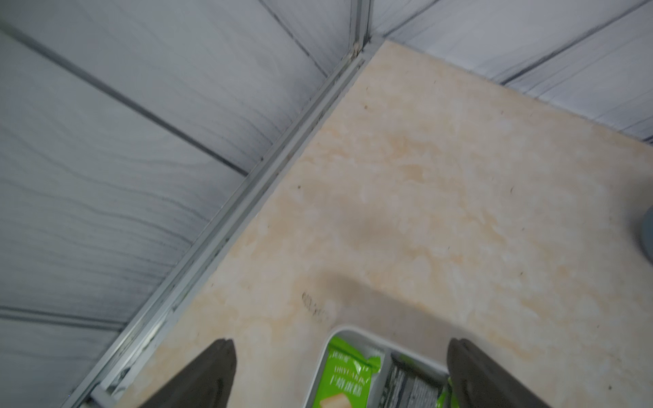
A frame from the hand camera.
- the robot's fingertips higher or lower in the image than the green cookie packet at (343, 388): Higher.
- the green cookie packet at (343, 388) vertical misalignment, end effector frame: 5 inches down.
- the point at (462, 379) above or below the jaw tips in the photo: Below.
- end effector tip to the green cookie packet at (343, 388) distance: 6 inches.
